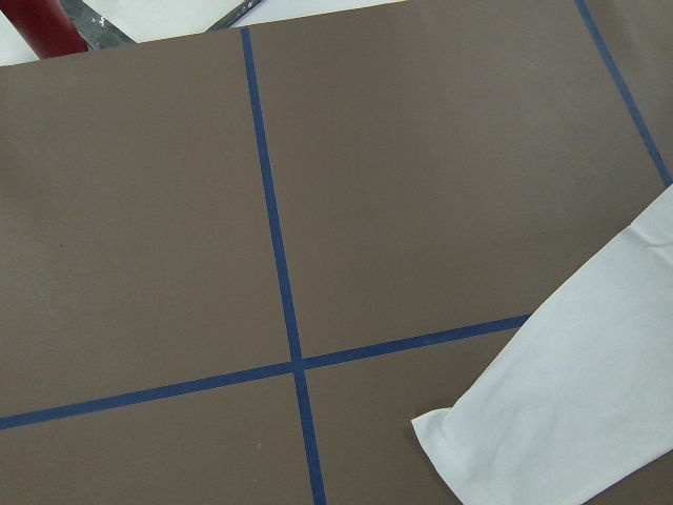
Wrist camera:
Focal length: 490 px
depth check: the point at (617, 432) vs the point at (165, 81), which is farther
Use a full sentence.
Answer: Comparing the point at (165, 81) and the point at (617, 432), the more distant object is the point at (165, 81).
depth check: the point at (364, 241) vs the point at (167, 480), which is farther
Use a full sentence.
Answer: Comparing the point at (167, 480) and the point at (364, 241), the more distant object is the point at (364, 241).
depth check: the point at (614, 153) vs the point at (614, 473), which is farther
Use a full sentence.
Answer: Comparing the point at (614, 473) and the point at (614, 153), the more distant object is the point at (614, 153).
Tell me how far into the scene the point at (175, 397) sits, measured from the camera. (Unit: mm) Use a full sentence.
Answer: The estimated depth of the point at (175, 397) from the camera is 430 millimeters.
What's the 3D distance the point at (165, 81) to the point at (167, 480) (mm)? Use a full sentence.
Answer: A straight line from the point at (165, 81) to the point at (167, 480) would be 412 millimeters long.
